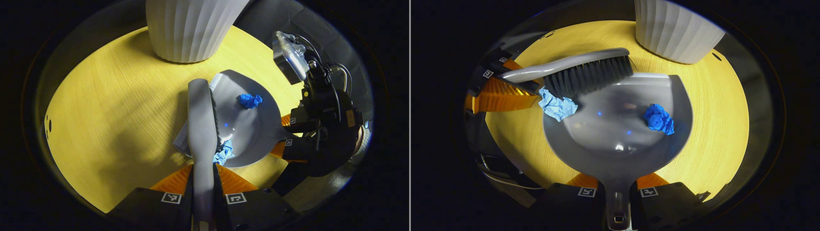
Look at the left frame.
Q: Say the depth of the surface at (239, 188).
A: 7.6 cm.
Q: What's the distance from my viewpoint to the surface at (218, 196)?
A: 6.9 cm.
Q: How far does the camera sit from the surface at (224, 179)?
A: 9.3 cm.
